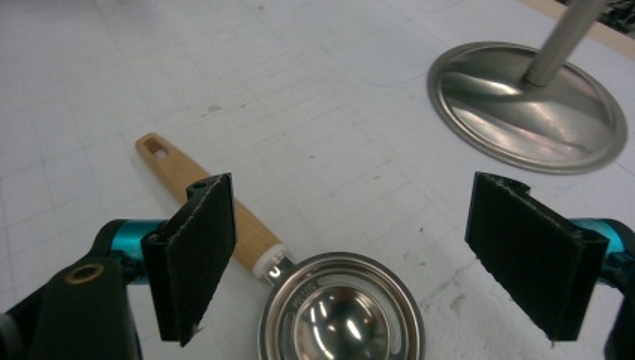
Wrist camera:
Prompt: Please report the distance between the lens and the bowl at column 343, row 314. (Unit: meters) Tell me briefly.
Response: The bowl at column 343, row 314 sits about 0.147 m away.

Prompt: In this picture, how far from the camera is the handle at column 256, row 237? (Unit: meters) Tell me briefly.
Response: It's roughly 0.160 m from the lens.

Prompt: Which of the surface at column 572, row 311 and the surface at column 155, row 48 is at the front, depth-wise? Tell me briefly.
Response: That would be the surface at column 572, row 311.

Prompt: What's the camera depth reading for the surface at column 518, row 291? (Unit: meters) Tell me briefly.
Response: 0.081 m from the camera.

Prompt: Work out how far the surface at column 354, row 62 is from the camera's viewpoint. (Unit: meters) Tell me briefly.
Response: The depth is 0.275 m.

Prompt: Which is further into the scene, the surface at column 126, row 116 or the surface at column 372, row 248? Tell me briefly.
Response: The surface at column 126, row 116 is farther.

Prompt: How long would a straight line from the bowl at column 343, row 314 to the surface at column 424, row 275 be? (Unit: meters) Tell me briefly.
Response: Close to 0.052 m.

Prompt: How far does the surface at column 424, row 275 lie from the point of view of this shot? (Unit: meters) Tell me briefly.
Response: 0.172 m or so.

